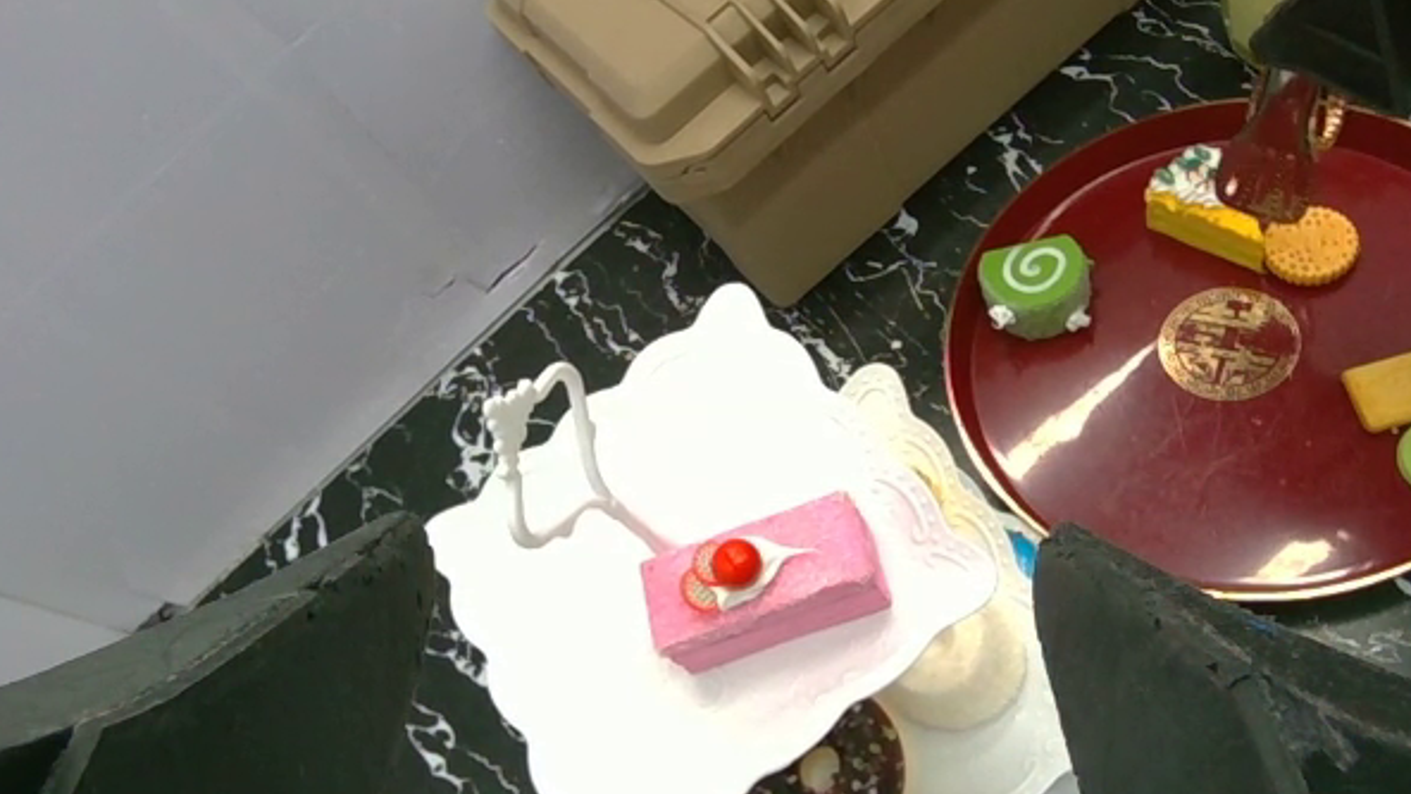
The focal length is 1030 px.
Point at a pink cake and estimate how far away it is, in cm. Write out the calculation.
Position in the image: (775, 580)
Edge pixels: (650, 622), (874, 547)
Size in pixels = √((874 − 650)² + (622 − 547)²) = 236 px
Actual size ≈ 6.6 cm
Distance = focal length × actual size ÷ size in pixels = 1030 × 6.6 ÷ 236 = 28.8 cm
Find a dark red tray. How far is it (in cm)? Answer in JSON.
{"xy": [1245, 485], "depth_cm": 52.0}
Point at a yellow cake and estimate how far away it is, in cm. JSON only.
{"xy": [1190, 215], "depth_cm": 57.2}
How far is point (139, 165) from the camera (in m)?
0.613
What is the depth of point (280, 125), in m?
0.646
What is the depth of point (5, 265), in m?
0.598
